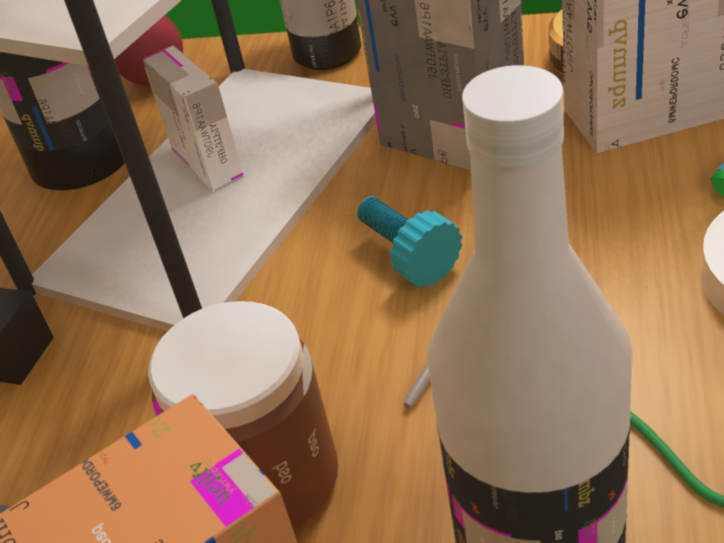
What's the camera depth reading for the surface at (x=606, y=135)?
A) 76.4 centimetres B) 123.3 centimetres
A
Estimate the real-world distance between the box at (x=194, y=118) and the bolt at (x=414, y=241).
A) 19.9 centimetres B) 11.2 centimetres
A
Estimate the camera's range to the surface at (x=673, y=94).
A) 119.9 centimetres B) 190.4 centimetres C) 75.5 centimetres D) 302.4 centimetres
C
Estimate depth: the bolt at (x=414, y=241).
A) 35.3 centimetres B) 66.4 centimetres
B
